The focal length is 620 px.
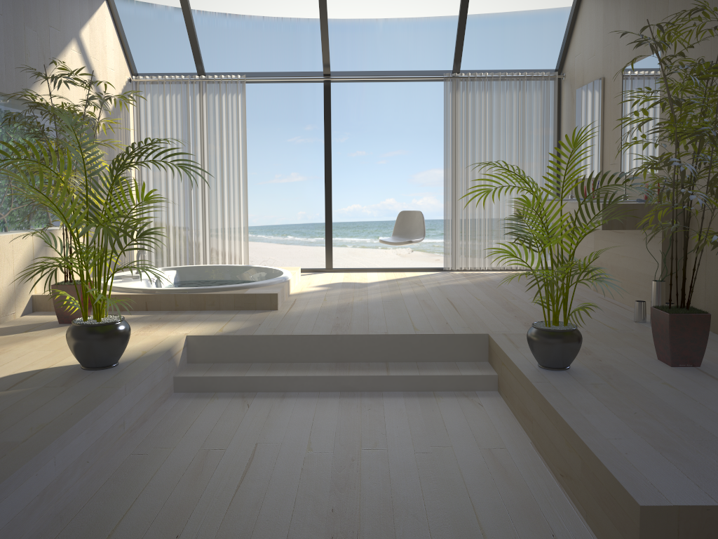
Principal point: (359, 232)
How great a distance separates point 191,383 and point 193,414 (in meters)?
0.36

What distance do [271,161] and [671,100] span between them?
47.0 ft

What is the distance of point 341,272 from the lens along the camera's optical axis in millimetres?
6721

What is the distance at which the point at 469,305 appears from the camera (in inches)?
185

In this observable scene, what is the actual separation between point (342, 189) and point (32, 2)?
1250cm

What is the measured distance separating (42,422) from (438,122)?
1516 centimetres

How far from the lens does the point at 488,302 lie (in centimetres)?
481

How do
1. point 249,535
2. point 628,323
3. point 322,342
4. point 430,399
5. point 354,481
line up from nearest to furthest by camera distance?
1. point 249,535
2. point 354,481
3. point 430,399
4. point 322,342
5. point 628,323

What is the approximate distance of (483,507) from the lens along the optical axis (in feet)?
7.24

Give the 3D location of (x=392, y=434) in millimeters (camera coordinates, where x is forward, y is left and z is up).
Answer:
(2880, -155, -939)

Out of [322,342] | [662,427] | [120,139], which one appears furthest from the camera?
[120,139]

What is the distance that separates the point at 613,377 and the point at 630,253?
78.6 inches

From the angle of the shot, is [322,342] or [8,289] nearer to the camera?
[322,342]

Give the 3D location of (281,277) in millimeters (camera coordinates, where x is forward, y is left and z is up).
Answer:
(5184, 647, -378)

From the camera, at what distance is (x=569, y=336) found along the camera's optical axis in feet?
9.51

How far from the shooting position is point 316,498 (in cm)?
228

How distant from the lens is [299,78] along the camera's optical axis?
21.3ft

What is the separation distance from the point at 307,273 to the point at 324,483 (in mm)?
4341

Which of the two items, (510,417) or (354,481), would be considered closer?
(354,481)

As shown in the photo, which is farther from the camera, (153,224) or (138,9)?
(138,9)

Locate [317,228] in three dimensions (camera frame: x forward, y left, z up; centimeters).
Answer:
(1696, 112, 10)

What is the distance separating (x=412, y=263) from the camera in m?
17.0

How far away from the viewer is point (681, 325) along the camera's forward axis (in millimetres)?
2975
